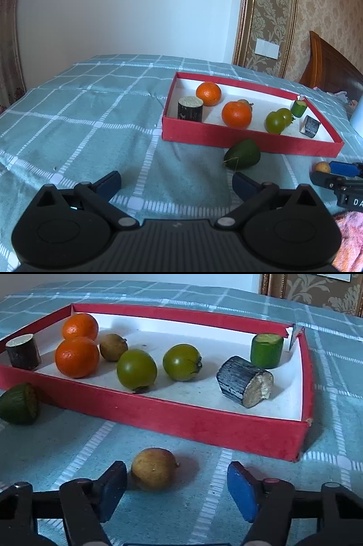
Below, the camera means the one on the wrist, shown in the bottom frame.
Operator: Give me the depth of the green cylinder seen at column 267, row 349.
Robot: Measured from the camera, the green cylinder seen at column 267, row 349 is 26.4 centimeters away.
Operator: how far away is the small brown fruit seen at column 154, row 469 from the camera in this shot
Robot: In this image, the depth of the small brown fruit seen at column 154, row 469 is roughly 14.9 centimeters.
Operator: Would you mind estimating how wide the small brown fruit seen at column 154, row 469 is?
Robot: A gripper closing on the small brown fruit seen at column 154, row 469 needs an opening of about 2.6 centimeters.
